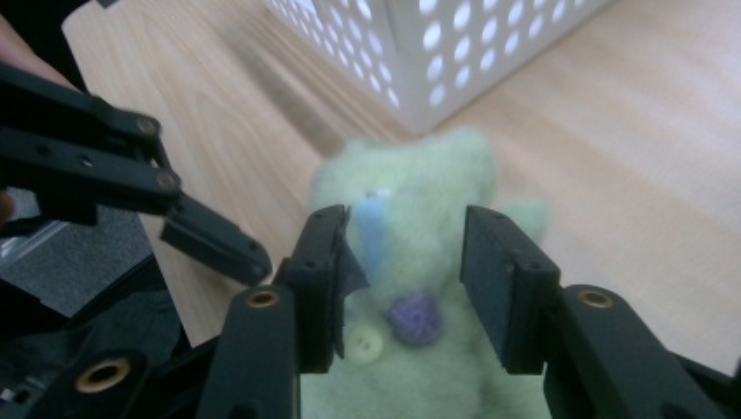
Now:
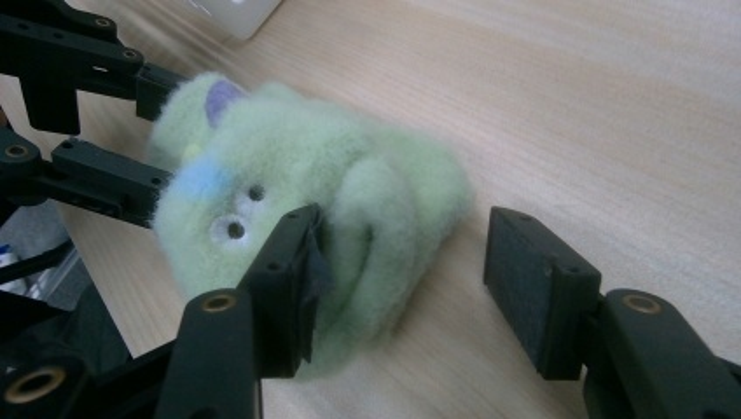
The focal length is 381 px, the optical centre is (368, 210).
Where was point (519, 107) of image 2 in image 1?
out of view
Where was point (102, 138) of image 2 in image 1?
[222, 184]
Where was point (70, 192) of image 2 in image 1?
moved
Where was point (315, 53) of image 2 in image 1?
[506, 178]
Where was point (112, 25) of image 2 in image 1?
moved
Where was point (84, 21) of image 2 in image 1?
moved
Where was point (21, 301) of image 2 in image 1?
[18, 296]
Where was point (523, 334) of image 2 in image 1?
on the gripper
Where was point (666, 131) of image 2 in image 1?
out of view
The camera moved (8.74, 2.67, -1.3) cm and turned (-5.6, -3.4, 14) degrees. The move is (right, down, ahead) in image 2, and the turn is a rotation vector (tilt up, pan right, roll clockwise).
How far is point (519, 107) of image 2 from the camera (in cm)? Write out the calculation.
In image 1: out of view, so can't triangulate
Depth by eye: about 12.6 cm
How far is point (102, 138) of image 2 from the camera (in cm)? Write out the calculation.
In image 1: (222, 184)
Lens distortion: small
With the camera's turn undone = (222, 184) rotated by (5.6, 3.4, -14) degrees = (240, 181)
Disparity in x = 240 - 102 = 138 px
Pixels from centre = 240 - 368 = -128 px
Depth = (focal length * move right - pixels from centre * move ahead) / disparity = (381 * 8.74 - (-128) * (-1.3)) / 138 = (3329.94 - 166.4) / 138 = 3163.54 / 138 = 22.9 cm
